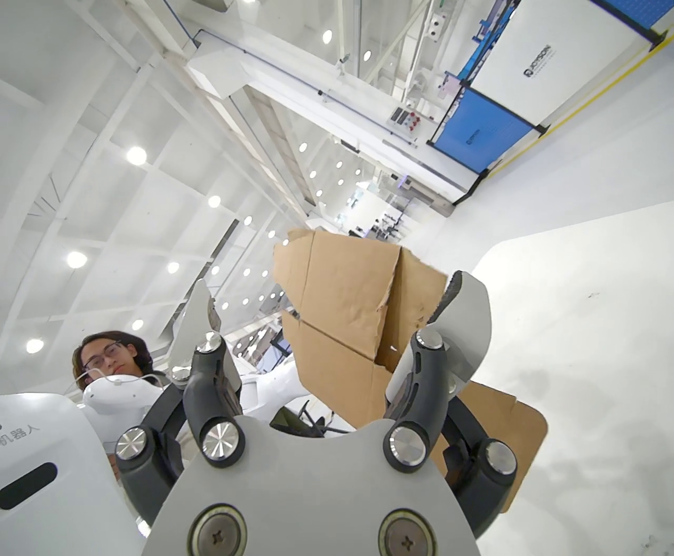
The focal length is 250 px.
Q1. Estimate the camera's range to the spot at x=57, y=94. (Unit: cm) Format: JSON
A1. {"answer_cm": 210.9}

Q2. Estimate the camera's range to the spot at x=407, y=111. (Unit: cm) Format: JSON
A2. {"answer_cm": 349.1}

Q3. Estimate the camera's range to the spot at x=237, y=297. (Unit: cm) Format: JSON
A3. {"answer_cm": 626.8}

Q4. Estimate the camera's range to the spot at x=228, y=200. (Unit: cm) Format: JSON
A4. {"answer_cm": 474.9}

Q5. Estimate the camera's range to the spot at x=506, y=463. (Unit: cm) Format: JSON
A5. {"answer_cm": 6.7}

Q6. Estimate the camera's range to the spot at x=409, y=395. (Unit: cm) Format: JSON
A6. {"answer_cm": 7.2}

